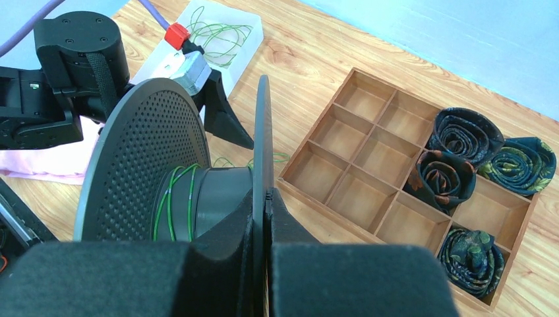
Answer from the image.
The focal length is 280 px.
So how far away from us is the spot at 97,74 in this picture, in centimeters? 27 cm
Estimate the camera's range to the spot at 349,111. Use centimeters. 50 cm
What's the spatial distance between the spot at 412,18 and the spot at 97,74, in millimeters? 533 mm
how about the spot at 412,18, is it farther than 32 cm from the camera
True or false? true
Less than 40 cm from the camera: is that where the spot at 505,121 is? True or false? false
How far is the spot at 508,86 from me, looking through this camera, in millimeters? 512 mm
